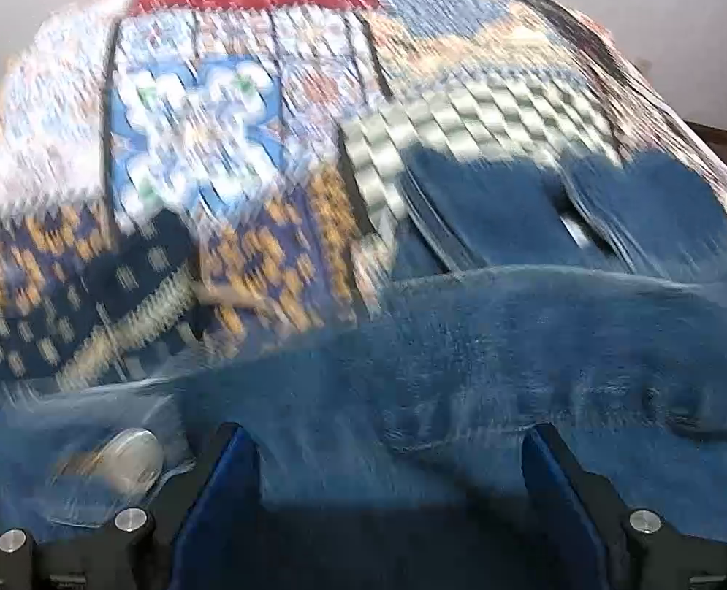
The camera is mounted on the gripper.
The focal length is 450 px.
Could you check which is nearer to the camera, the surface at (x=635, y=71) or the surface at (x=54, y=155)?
The surface at (x=54, y=155).
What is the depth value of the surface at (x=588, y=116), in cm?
27.8 cm.
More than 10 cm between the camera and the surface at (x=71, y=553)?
Nope.
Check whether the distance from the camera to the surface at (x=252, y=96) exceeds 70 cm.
Nope.
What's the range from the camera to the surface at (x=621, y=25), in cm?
107.4 cm.
